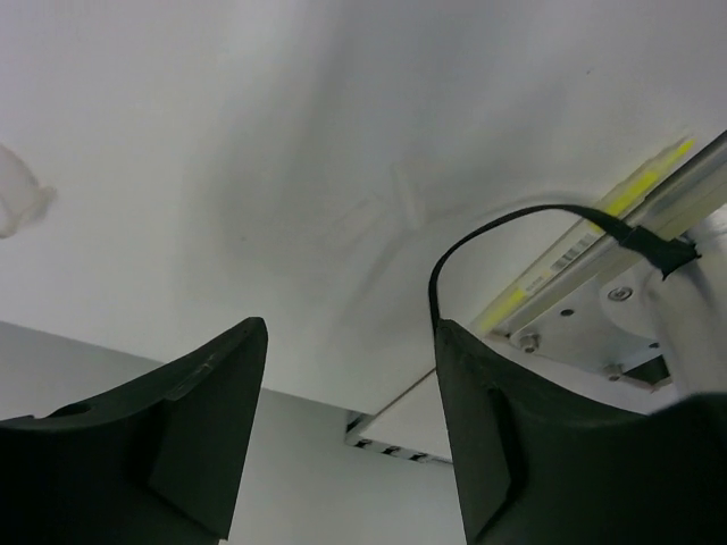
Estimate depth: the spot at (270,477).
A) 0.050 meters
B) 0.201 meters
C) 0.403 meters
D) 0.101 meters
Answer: C
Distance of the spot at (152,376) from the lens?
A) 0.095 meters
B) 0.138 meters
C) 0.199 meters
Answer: A
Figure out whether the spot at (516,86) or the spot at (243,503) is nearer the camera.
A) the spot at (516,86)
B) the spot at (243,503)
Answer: A
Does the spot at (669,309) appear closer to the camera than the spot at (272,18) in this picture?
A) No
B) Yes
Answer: A
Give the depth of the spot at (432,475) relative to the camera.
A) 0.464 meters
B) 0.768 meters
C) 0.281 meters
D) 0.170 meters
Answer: A
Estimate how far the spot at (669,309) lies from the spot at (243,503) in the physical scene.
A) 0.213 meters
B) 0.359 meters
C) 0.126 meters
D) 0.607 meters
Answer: B
